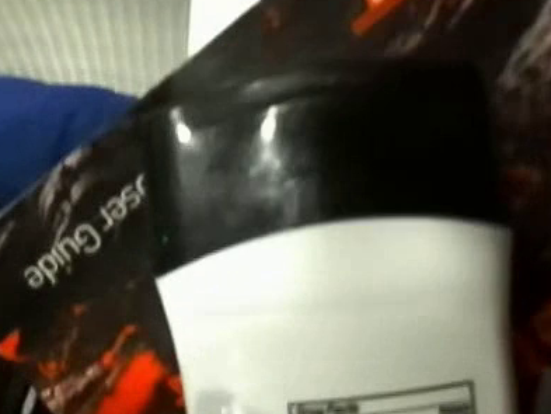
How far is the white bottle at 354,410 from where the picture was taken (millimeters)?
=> 198 mm
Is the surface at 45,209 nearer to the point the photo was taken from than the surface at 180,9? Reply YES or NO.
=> YES
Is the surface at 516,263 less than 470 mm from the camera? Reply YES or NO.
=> YES
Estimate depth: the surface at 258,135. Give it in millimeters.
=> 198 mm
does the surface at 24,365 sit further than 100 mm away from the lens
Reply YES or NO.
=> YES
